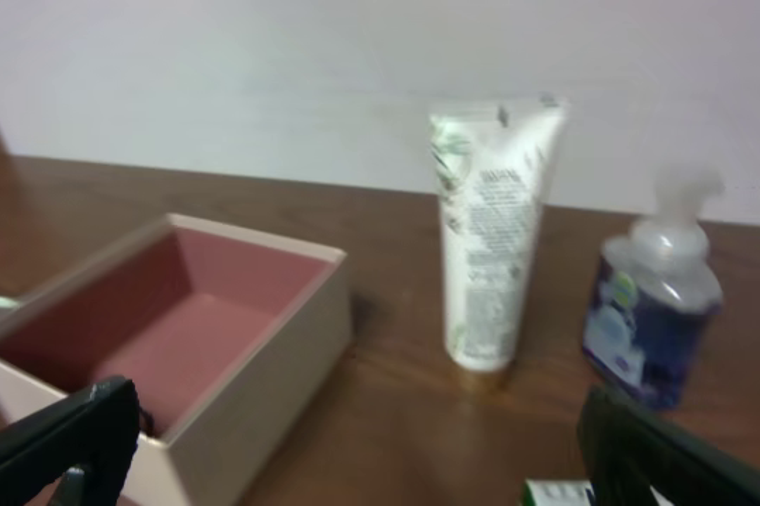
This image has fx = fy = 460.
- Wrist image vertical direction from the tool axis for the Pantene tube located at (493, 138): up
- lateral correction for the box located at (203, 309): left
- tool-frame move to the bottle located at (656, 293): right 18.8 cm, down 7.0 cm, forward 17.5 cm
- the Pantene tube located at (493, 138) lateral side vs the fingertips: right
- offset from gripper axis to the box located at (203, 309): left 15.0 cm, down 16.9 cm
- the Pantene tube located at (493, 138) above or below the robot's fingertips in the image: above
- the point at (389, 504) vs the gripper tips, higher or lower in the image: lower
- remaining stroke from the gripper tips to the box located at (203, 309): 31.3 cm
